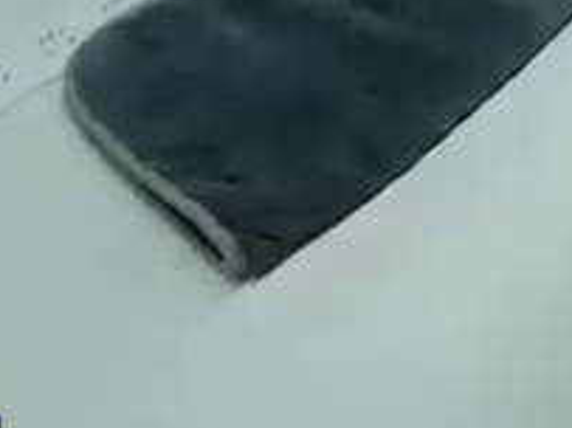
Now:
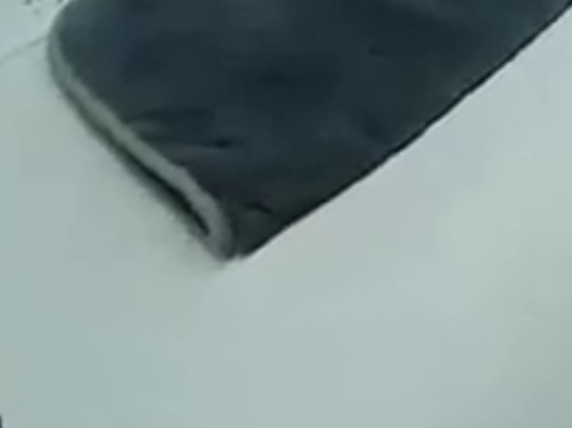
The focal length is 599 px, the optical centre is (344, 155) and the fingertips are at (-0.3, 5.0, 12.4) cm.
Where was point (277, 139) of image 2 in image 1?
[281, 173]
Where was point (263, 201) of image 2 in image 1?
[272, 231]
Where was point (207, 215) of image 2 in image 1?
[222, 244]
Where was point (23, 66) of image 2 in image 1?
[41, 105]
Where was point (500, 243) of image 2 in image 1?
[490, 266]
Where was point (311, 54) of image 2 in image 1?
[310, 91]
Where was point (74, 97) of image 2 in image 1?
[92, 135]
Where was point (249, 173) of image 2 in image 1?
[258, 205]
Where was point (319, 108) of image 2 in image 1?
[319, 142]
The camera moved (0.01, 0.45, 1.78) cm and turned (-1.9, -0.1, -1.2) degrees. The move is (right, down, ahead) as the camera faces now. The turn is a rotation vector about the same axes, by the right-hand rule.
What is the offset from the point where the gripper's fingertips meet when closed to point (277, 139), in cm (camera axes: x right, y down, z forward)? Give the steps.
Match in image 1: (281, 173)
Lens distortion: small
Corrected for the turn = (281, 173) rotated by (1.9, 0.1, 1.2) degrees = (282, 152)
Parallax in y = 152 - 139 = 13 px
Pixels from centre = 152 - 155 = -3 px
Depth = (focal length * move down - pixels from centre * move ahead) / parallax = (599 * 0.45 - (-3) * 1.78) / 13 = (269.55 - (-5.34)) / 13 = 274.89 / 13 = 21.1 cm
Right of the camera = (x - centre x) * depth / focal length = (277 - 344) * 21.1 / 599 = -2.4 cm
Down from the camera = (y - centre y) * depth / focal length = (139 - 155) * 21.1 / 599 = -0.6 cm
Offset = (right, down, depth) - fingertips = (-2.4, -0.6, 21.1) - (-0.3, 5.0, 12.4) = (-2.1, -5.6, 8.7) cm
Between the fingers? no
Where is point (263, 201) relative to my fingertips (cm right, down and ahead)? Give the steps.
Match in image 1: (272, 231)
Lens distortion: small
Corrected for the turn = (272, 231) rotated by (1.9, 0.1, 1.2) degrees = (272, 209)
Parallax in x = 272 - 263 = 9 px, too small to triangulate
Depth by eye: about 18.8 cm
Right of the camera = (x - centre x) * depth / focal length = (263 - 344) * 18.8 / 599 = -2.5 cm
Down from the camera = (y - centre y) * depth / focal length = (201 - 155) * 18.8 / 599 = 1.4 cm
Offset = (right, down, depth) - fingertips = (-2.5, 1.4, 18.8) - (-0.3, 5.0, 12.4) = (-2.2, -3.6, 6.4) cm
Between the fingers? no
